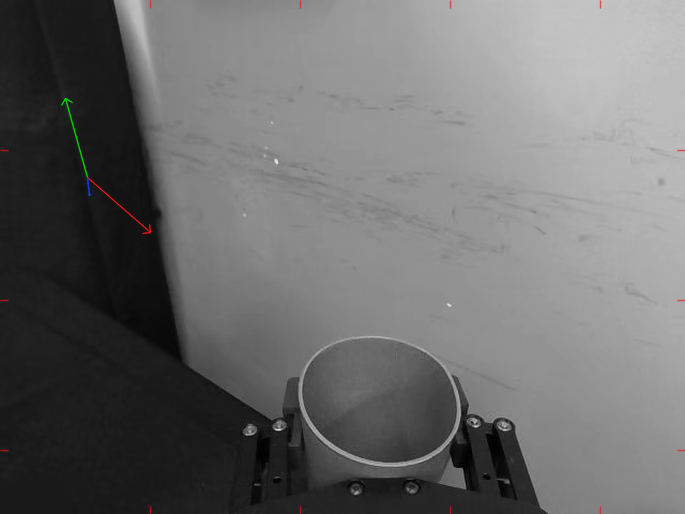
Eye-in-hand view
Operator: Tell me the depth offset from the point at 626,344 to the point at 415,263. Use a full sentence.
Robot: With the point at 626,344 set to zero depth, the point at 415,263 sits at 12.8 cm.
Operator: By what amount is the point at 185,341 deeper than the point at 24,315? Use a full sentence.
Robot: Taking the point at 24,315 as the reference, the point at 185,341 is farther away by 50.2 cm.
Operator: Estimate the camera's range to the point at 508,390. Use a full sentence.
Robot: The point at 508,390 appears at a camera distance of 55.8 cm.
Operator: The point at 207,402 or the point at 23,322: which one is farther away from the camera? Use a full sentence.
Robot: Of the two, the point at 207,402 and the point at 23,322, the farther is the point at 23,322.
